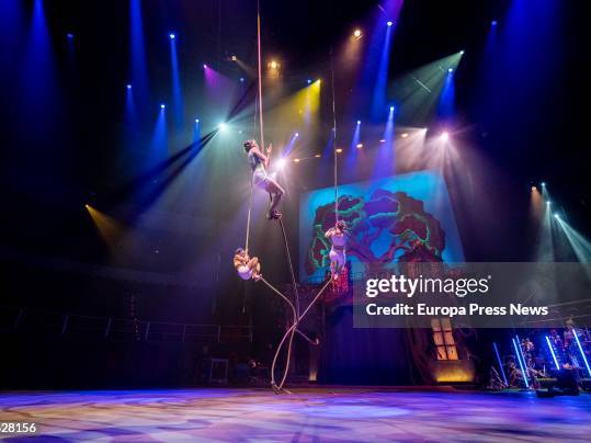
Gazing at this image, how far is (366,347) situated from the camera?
12.7 meters

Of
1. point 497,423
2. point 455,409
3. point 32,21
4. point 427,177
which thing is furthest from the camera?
point 427,177

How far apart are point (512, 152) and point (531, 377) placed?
290 inches

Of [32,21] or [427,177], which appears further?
[427,177]

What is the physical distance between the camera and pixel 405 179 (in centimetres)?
1503

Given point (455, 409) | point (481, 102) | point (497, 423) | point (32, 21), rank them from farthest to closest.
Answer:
point (481, 102) → point (32, 21) → point (455, 409) → point (497, 423)

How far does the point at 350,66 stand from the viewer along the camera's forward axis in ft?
36.3

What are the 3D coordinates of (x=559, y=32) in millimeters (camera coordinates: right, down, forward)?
(6454, -4622, 8878)

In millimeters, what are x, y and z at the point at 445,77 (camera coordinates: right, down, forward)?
(4804, -4615, 11600)

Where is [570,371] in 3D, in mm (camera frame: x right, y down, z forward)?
(6139, 3339, 8111)

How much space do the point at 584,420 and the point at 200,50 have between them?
11409 millimetres

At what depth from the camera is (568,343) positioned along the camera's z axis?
8488 millimetres

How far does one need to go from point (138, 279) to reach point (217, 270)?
3.48 m

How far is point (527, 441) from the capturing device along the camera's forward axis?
3.17 meters

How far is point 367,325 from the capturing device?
12.8 metres

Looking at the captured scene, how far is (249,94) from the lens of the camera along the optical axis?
12.5 meters

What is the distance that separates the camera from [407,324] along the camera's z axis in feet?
40.3

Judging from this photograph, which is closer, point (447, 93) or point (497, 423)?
point (497, 423)

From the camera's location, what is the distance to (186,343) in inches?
553

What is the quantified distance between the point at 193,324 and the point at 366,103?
11.5 meters

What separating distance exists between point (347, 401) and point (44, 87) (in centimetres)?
1155

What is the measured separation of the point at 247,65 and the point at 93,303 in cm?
1081
